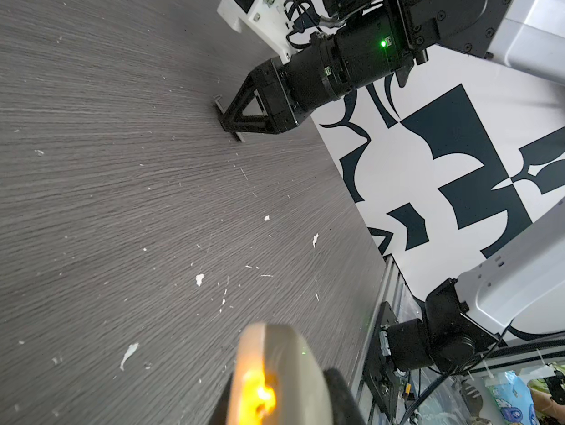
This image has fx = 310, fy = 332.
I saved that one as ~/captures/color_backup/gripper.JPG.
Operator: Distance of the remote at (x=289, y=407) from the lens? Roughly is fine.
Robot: The range from the camera to the remote at (x=289, y=407) is 0.06 metres.
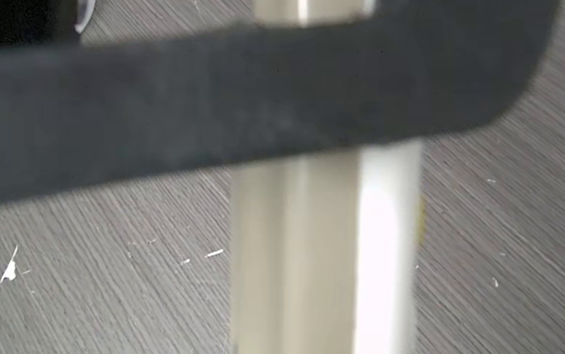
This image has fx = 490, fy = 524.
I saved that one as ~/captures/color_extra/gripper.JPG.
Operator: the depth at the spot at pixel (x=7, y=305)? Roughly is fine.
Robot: Looking through the camera, the spot at pixel (x=7, y=305) is about 0.31 metres away.
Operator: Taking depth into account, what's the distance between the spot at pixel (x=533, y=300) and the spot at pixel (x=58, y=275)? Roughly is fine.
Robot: Measured in 3D, the distance from the spot at pixel (x=533, y=300) to the spot at pixel (x=58, y=275) is 0.27 metres.
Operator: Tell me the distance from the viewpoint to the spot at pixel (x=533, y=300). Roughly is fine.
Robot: The spot at pixel (x=533, y=300) lies at roughly 0.25 metres from the camera.
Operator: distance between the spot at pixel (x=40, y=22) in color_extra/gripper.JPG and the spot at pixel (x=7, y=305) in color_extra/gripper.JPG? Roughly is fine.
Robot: A straight line from the spot at pixel (x=40, y=22) in color_extra/gripper.JPG to the spot at pixel (x=7, y=305) in color_extra/gripper.JPG would be 0.26 metres long.
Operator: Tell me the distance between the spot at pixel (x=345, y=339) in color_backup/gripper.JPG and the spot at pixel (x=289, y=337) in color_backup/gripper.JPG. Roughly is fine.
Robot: Going straight from the spot at pixel (x=345, y=339) in color_backup/gripper.JPG to the spot at pixel (x=289, y=337) in color_backup/gripper.JPG covers 0.37 metres.
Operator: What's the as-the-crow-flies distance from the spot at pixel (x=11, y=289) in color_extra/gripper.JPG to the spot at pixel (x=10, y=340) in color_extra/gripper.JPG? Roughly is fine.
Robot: The Euclidean distance from the spot at pixel (x=11, y=289) in color_extra/gripper.JPG to the spot at pixel (x=10, y=340) in color_extra/gripper.JPG measures 0.03 metres.
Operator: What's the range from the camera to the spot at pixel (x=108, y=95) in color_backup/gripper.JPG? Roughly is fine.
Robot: The spot at pixel (x=108, y=95) in color_backup/gripper.JPG sits 0.25 metres from the camera.
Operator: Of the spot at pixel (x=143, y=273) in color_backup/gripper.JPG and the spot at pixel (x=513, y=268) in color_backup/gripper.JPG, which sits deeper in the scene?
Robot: Comparing how far the spot at pixel (x=143, y=273) in color_backup/gripper.JPG and the spot at pixel (x=513, y=268) in color_backup/gripper.JPG are from the camera, the farther is the spot at pixel (x=513, y=268) in color_backup/gripper.JPG.
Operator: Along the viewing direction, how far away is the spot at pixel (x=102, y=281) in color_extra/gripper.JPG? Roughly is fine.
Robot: The distance between the camera and the spot at pixel (x=102, y=281) in color_extra/gripper.JPG comes out to 0.30 metres.
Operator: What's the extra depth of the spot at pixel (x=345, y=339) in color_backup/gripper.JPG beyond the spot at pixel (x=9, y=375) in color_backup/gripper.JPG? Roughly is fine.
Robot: From the camera, the spot at pixel (x=345, y=339) in color_backup/gripper.JPG is more distant than the spot at pixel (x=9, y=375) in color_backup/gripper.JPG by 0.27 metres.
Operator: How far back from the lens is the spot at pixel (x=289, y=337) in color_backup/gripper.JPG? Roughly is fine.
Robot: Measured from the camera, the spot at pixel (x=289, y=337) in color_backup/gripper.JPG is 0.07 metres away.
